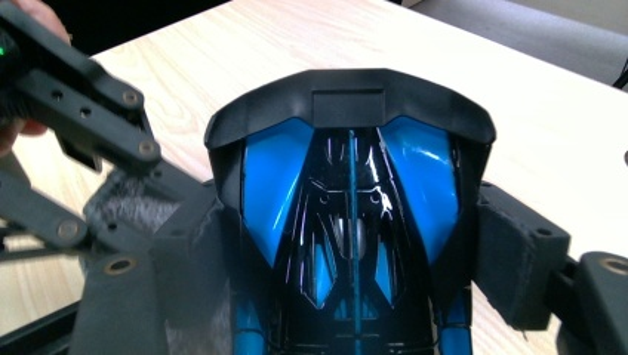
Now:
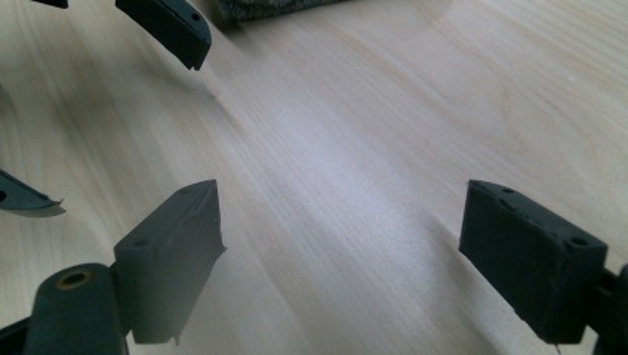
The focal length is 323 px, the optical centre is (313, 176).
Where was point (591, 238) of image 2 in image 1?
on the gripper
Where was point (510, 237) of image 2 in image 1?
on the gripper
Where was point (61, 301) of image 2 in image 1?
on the gripper
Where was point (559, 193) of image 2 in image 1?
out of view
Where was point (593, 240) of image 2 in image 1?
on the gripper
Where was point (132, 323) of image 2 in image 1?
on the gripper
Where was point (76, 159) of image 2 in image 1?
out of view
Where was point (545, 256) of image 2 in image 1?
on the gripper
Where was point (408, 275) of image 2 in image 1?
out of view
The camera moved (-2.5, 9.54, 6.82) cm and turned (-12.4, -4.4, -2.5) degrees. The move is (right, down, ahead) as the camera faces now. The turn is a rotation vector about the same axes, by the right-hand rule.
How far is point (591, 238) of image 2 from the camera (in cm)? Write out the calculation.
In image 1: it moves with the camera, so can't triangulate
Estimated depth ≈ 6.1 cm
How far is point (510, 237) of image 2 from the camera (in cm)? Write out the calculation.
In image 1: it moves with the camera, so can't triangulate
Estimated depth ≈ 7.4 cm
